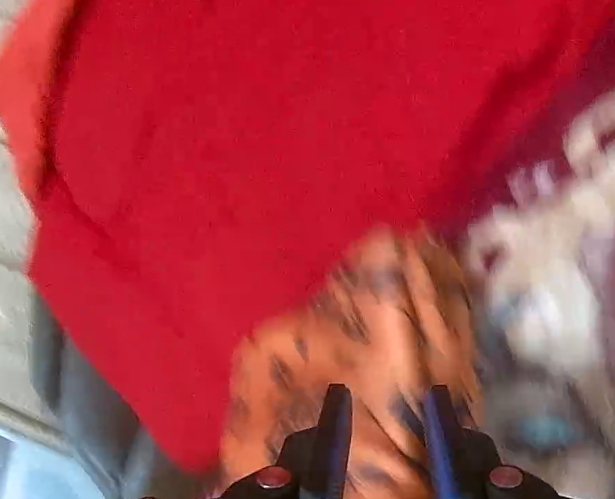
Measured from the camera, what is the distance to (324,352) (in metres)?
0.236

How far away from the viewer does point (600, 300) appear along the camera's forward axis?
14.5 cm

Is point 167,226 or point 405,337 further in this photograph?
point 167,226

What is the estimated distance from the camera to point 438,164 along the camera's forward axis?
29.6 centimetres

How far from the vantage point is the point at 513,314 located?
19.0 centimetres

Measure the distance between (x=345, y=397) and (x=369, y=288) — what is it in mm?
101

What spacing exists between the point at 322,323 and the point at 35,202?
1.992ft

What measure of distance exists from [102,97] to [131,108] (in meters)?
0.057

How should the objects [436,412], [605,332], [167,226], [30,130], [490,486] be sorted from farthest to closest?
1. [30,130]
2. [167,226]
3. [605,332]
4. [436,412]
5. [490,486]

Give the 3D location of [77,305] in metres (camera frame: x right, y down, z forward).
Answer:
(-0.375, 0.080, 0.612)

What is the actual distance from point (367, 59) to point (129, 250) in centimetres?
38.6

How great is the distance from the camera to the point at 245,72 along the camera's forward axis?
36.6 centimetres

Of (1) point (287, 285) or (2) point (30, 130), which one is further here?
(2) point (30, 130)

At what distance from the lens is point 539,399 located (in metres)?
0.154

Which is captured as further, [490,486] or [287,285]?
[287,285]

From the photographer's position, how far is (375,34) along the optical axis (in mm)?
298

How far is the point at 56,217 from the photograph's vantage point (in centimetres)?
58.8

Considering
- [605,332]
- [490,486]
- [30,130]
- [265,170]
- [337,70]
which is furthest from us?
[30,130]

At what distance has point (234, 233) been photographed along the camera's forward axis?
0.426m

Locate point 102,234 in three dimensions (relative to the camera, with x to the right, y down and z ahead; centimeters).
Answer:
(-29.1, -2.5, 55.1)

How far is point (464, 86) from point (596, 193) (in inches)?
5.37

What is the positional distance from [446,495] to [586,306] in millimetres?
122

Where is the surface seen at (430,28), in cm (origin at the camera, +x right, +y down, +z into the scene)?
(8.3, -16.5, 27.3)
